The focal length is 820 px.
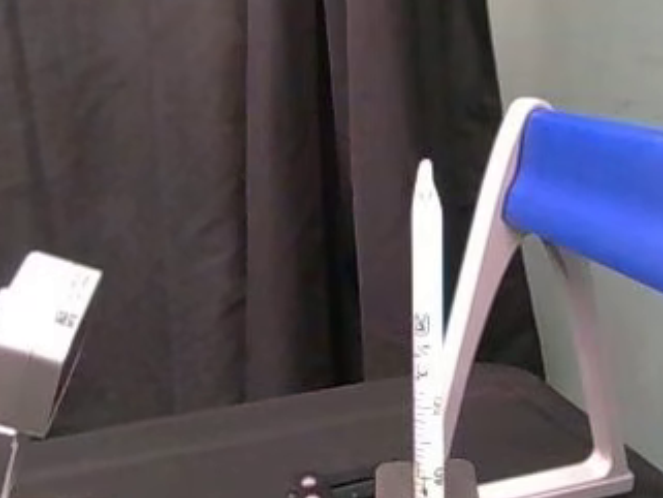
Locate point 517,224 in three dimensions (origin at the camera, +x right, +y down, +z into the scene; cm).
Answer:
(10.8, -1.5, 46.9)

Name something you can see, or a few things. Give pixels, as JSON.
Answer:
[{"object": "graduated thermometer", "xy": [428, 348]}]

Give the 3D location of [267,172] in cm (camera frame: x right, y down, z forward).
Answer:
(-7.8, -9.6, 101.3)

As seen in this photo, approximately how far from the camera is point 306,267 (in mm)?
1046

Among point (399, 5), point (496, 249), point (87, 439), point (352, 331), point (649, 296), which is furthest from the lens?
point (352, 331)

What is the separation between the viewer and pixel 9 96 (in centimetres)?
115.9

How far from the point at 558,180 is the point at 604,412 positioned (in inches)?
7.98

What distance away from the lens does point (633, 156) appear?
37.3 cm

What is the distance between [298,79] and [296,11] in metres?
0.082

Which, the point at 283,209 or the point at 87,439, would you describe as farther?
the point at 283,209

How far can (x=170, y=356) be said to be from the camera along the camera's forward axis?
1213mm

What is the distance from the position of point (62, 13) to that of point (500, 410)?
2.675 feet

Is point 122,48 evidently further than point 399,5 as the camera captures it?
Yes

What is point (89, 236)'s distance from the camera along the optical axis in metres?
1.196

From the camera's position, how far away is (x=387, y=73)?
861 mm

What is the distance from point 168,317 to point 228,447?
558 mm

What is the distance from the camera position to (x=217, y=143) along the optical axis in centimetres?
108.9

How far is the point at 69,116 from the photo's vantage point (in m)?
1.157
